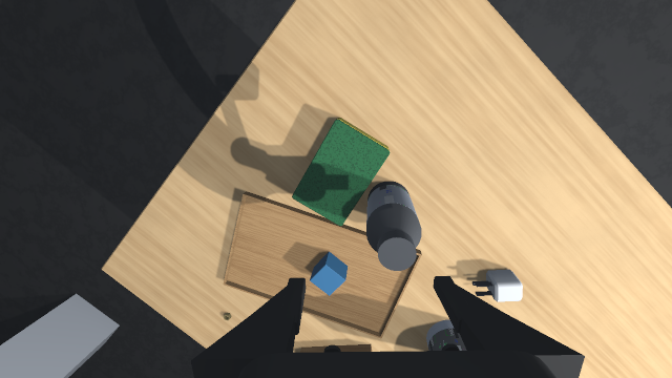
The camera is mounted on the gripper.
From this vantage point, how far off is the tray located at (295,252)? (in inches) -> 15.0 in
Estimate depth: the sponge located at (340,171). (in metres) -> 0.313 m
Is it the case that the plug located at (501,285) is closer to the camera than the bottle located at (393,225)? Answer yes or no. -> No
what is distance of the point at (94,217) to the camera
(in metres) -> 1.469 m
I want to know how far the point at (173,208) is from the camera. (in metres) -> 0.385 m
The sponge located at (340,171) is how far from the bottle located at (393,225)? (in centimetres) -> 9.3 cm
